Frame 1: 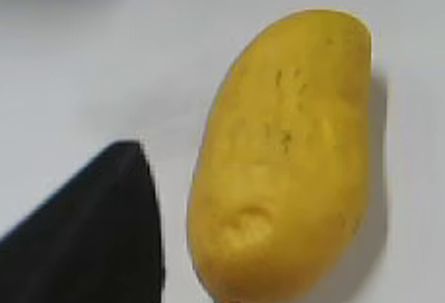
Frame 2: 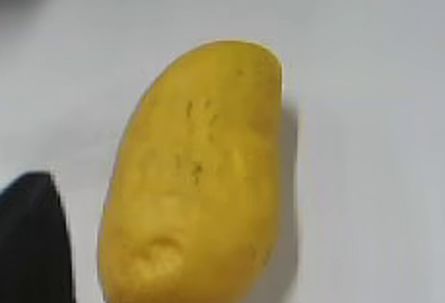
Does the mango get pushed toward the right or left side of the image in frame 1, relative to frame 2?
Right.

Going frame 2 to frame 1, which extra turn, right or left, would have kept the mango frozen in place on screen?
Right.

